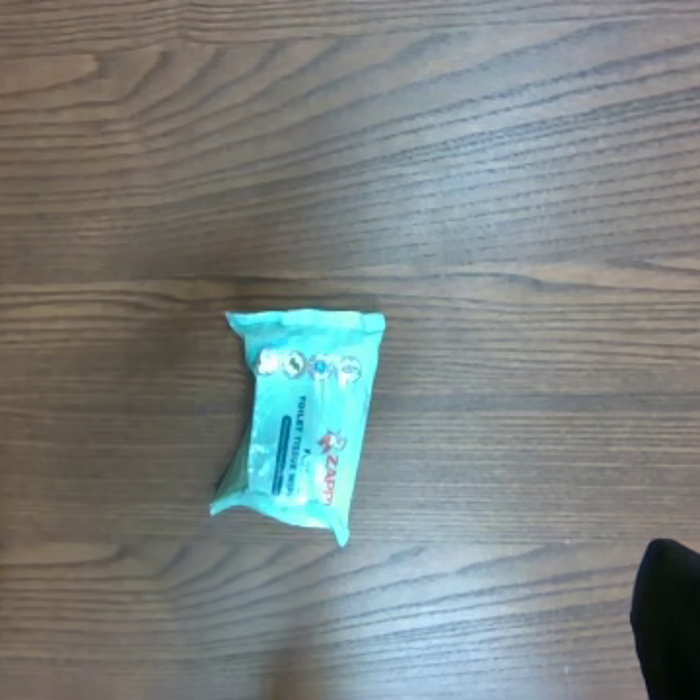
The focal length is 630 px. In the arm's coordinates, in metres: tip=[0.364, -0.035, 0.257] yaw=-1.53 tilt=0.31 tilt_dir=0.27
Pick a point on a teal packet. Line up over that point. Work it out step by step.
Teal packet: pixel (312, 349)
Going straight down, the gripper lands at: (323, 341)
Error right in the picture ~ -0.006 m
Error up in the picture ~ -0.004 m
Picture right, in the arm's axes = (cos(yaw), sin(yaw)) = (cos(-1.53), sin(-1.53)) = (0.041, -0.999)
Picture up, in the arm's axes = (-sin(yaw), cos(yaw)) = (0.999, 0.041)
Move = error right * picture right + error up * picture up = -0.006 * (0.041, -0.999) + (-0.004) * (0.999, 0.041) = (-0.004, 0.006) m
Goal = tip + move = (0.364, -0.035) + (-0.004, 0.006) = (0.360, -0.029) m
Distance to move = sqrt((-0.004)**2 + 0.006**2) = 0.007 m
Lined up to begin with (within 0.02 m)? 0.007 < 0.02, so yes
